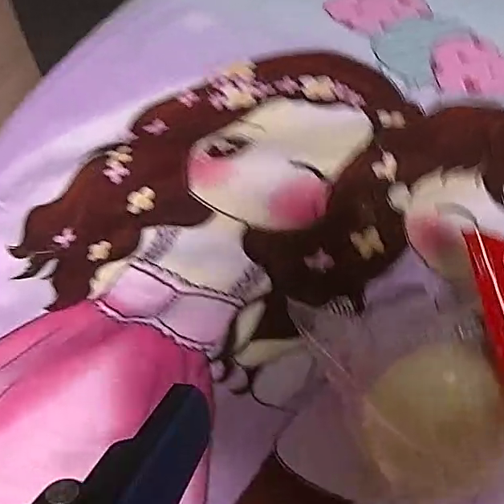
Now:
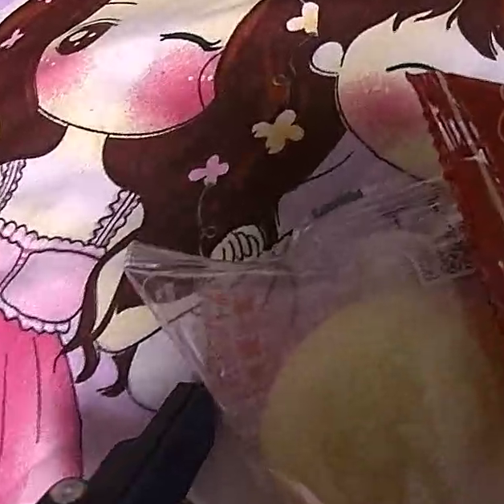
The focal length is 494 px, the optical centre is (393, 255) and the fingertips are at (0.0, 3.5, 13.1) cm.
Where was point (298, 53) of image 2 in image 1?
[380, 189]
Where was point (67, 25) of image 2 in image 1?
[206, 129]
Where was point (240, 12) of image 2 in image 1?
[344, 155]
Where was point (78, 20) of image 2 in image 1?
[216, 128]
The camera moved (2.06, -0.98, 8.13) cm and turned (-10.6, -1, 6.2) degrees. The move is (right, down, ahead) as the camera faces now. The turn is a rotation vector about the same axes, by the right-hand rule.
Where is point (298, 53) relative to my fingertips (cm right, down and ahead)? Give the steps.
In image 1: (380, 189)
Lens distortion: too large to triangulate
Depth by eye ≈ 13.6 cm
Right of the camera ≈ -2.8 cm
Down from the camera ≈ -6.0 cm
Offset = (right, down, depth) - fingertips = (-2.8, -6.0, 13.6) - (0.0, 3.5, 13.1) = (-2.8, -9.5, 0.5) cm
Between the fingers? no
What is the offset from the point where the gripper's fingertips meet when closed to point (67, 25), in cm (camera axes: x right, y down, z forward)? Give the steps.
In image 1: (206, 129)
Lens distortion: too large to triangulate
Depth by eye ≈ 13.6 cm
Right of the camera ≈ -11.8 cm
Down from the camera ≈ -8.4 cm
Offset = (right, down, depth) - fingertips = (-11.8, -8.4, 13.6) - (0.0, 3.5, 13.1) = (-11.8, -11.9, 0.5) cm
Between the fingers? no
